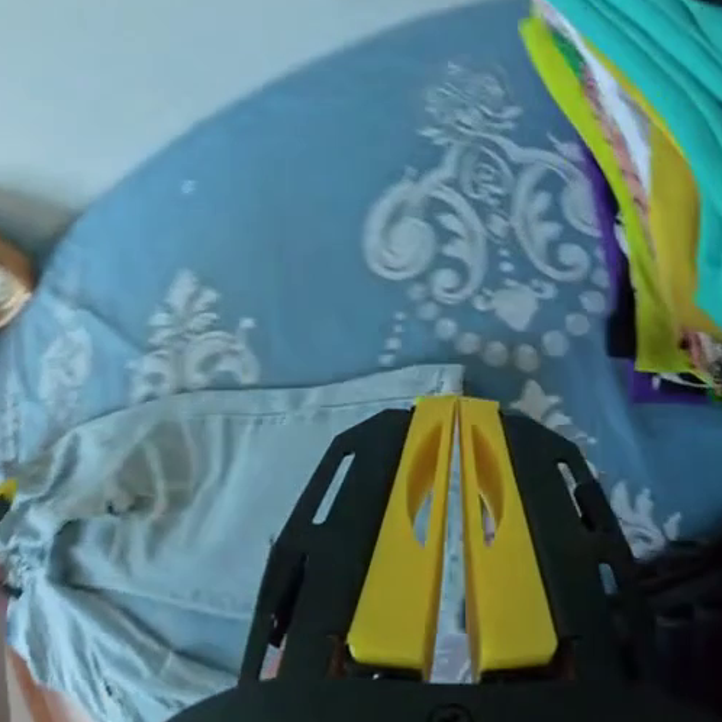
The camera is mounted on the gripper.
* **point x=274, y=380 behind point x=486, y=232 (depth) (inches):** 2.8
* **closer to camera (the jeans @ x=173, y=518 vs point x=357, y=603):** point x=357, y=603
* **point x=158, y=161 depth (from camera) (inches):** 22.8
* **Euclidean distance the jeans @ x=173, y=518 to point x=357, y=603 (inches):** 17.1
